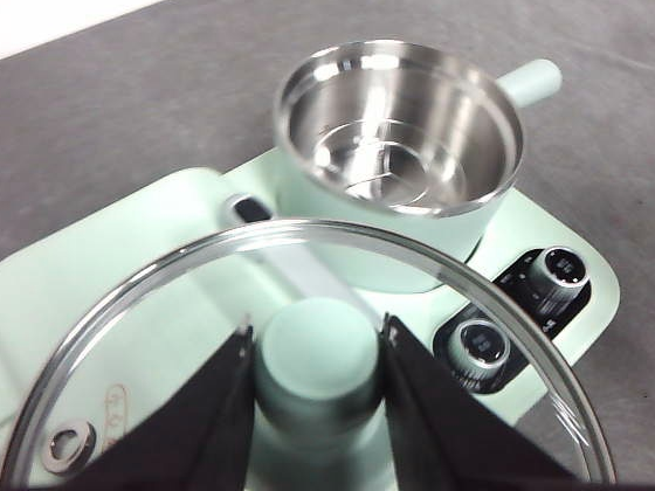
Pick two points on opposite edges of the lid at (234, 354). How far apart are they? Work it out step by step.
True size ≈ 14.8 cm
Edges: (53, 354), (558, 354)
Size in the image = 558 - 53 = 505 px
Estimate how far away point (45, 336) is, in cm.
28.9
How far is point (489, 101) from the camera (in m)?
0.365
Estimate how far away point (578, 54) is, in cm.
63.1
